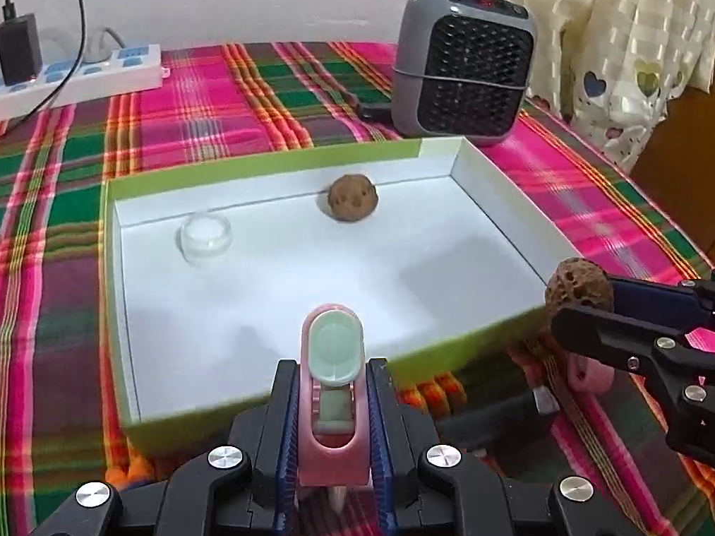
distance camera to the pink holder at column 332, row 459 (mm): 97
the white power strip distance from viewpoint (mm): 357
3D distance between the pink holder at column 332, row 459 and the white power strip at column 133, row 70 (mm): 396
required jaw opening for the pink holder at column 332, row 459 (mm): 17
